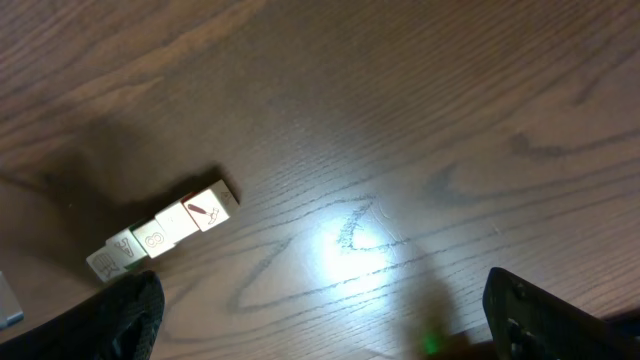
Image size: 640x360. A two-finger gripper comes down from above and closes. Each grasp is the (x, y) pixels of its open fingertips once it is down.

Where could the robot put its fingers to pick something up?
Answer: [[151, 204], [182, 250]]

